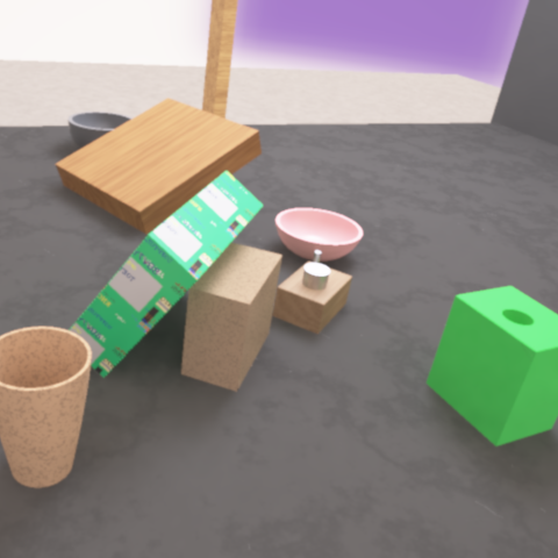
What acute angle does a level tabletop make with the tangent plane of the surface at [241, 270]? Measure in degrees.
0
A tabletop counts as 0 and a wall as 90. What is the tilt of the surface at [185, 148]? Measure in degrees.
21
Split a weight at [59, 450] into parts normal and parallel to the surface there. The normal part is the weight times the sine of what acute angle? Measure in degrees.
9
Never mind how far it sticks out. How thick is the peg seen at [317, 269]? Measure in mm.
20
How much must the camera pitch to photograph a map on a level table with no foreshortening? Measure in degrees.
62
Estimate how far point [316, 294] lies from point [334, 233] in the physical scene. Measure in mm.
164
